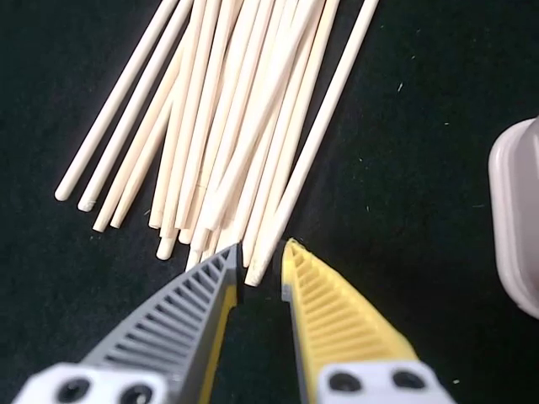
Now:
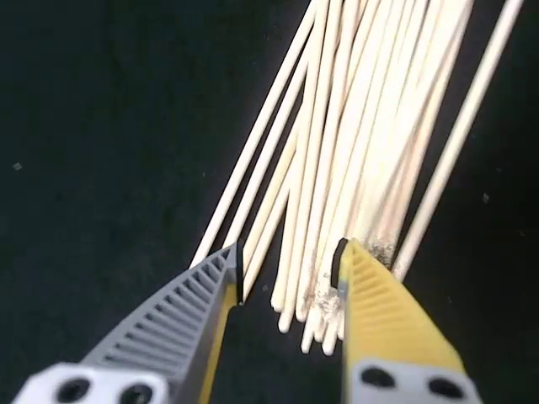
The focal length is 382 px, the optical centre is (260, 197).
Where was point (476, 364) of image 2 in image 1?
[411, 299]
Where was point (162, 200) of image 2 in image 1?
[40, 122]
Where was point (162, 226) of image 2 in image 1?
[37, 151]
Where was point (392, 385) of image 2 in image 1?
on the gripper
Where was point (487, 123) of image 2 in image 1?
[393, 14]
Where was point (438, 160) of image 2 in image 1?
[343, 55]
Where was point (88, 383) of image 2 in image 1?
on the gripper
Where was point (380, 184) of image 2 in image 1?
[276, 77]
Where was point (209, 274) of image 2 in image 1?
on the gripper
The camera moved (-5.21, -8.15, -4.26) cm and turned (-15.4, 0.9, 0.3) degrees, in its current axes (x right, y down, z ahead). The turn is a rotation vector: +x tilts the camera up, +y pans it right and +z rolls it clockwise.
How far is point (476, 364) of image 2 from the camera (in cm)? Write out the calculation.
In image 1: (411, 299)
Lens distortion: small
Corrected for the turn = (411, 299) rotated by (15.4, -0.9, -0.3) degrees = (399, 193)
Disparity in y = 193 − 364 = -171 px
Pixels from centre = 193 − 197 = -4 px
Depth = (focal length × move down − pixels from centre × move ahead) / disparity = (382 × (-8.15) − (-4) × (-4.26)) / (-171) = (-3113.3 − 17.04) / (-171) = -3130.34 / (-171) = 18.3 cm
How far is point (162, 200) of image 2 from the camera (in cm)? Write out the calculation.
In image 1: (40, 122)
Lens distortion: small
Corrected for the turn = (40, 122) rotated by (15.4, -0.9, -0.3) degrees = (9, 6)
Disparity in y = 6 − 200 = -194 px
Pixels from centre = 6 − 197 = -191 px
Depth = (focal length × move down − pixels from centre × move ahead) / disparity = (382 × (-8.15) − (-191) × (-4.26)) / (-194) = (-3113.3 − 813.66) / (-194) = -3926.96 / (-194) = 20.2 cm
